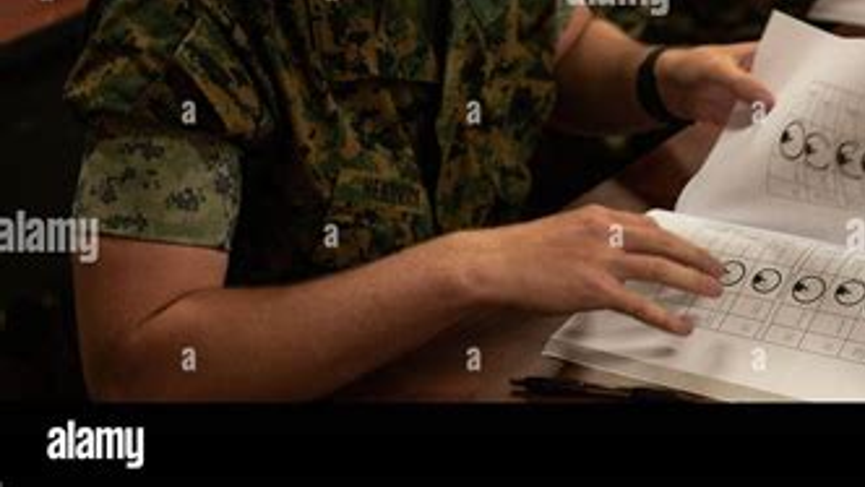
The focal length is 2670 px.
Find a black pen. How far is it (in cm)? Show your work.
Position in the image: (595, 391)
Opposite edges: (511, 384), (694, 399)
Size in pixels = sqrt((694 - 511)**2 + (399 - 384)**2) = 184 px
True size ~ 13.9 cm
Distance from the camera = focal length * true size / size in pixels = 2670 * 13.9 / 184 = 201.7 cm
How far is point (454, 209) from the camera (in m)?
2.333
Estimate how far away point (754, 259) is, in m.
2.186
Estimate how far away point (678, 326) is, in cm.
206.5
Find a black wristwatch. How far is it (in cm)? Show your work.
Position in the image: (652, 89)
Opposite edges: (647, 55), (663, 123)
Size in pixels = sqrt((663 - 647)**2 + (123 - 55)**2) = 70 px
True size ~ 6.4 cm
Distance from the camera = focal length * true size / size in pixels = 2670 * 6.4 / 70 = 244.1 cm
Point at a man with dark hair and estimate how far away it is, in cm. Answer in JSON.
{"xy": [373, 58], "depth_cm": 222.7}
